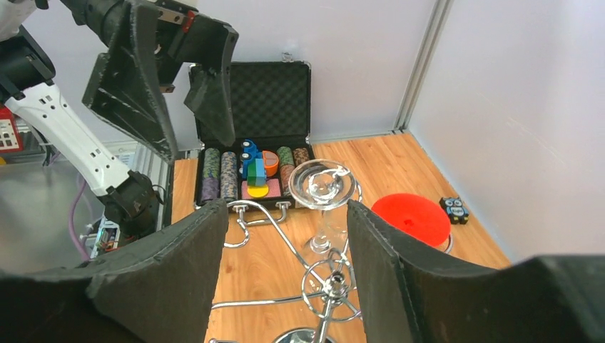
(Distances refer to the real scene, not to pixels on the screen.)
distance point 464,252 and point 419,177 -> 23.0 cm
How far off is point 350,111 from point 395,116? -> 16.6 cm
What distance separates point 197,48 from the camera? -> 30.6 cm
For my depth test, please say which of point 464,252 and point 350,111 is the farther object. -> point 350,111
What's the depth of point 395,116 in this frame? -> 100.8 cm
